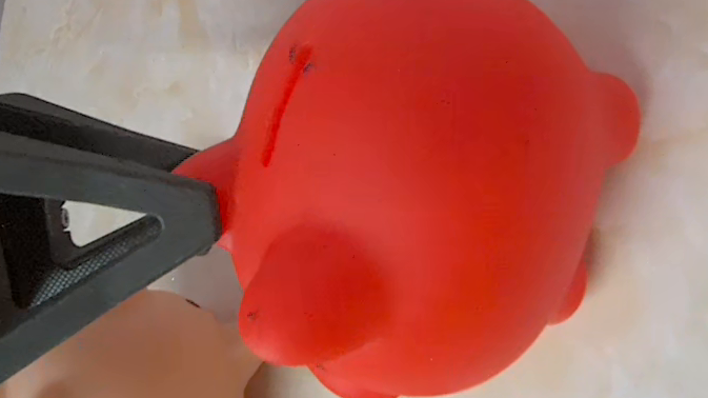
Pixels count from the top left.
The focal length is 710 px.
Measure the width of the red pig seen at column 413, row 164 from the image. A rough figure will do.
Roughly 10cm.
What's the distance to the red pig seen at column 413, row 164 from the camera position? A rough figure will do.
It's roughly 16cm from the lens.
